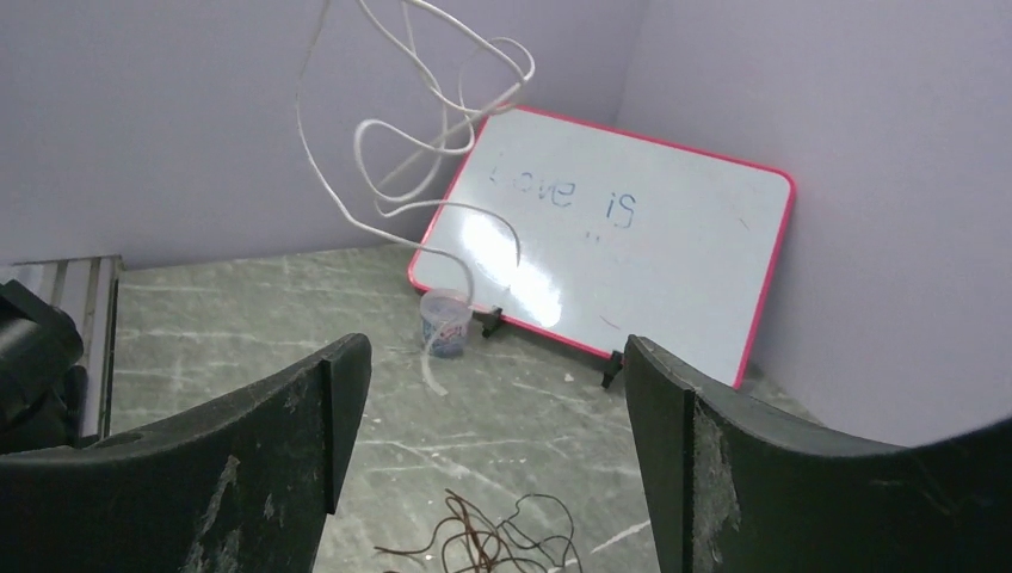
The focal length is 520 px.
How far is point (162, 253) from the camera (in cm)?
63.2
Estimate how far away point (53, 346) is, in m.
0.341
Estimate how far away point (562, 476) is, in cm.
48.7
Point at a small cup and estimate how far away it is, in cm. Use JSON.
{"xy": [444, 309], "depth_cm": 57.7}
